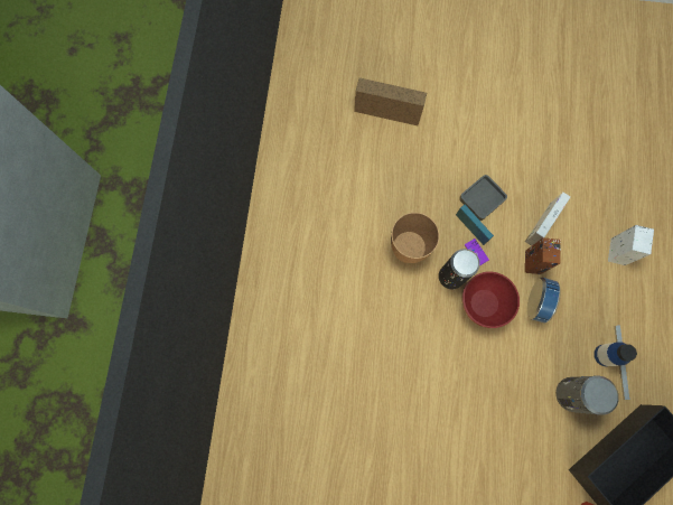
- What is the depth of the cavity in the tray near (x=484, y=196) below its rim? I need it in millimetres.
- 13 mm
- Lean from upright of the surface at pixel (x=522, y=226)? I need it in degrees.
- 90°
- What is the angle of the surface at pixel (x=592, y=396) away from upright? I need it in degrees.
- 90°
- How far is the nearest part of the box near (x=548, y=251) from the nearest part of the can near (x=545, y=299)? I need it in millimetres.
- 17 mm
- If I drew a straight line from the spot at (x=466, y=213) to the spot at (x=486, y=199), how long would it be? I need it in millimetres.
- 83 mm
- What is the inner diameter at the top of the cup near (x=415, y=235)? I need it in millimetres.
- 87 mm
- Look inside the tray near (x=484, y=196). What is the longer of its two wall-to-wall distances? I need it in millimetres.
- 71 mm
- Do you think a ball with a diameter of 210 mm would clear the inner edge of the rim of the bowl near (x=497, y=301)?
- no
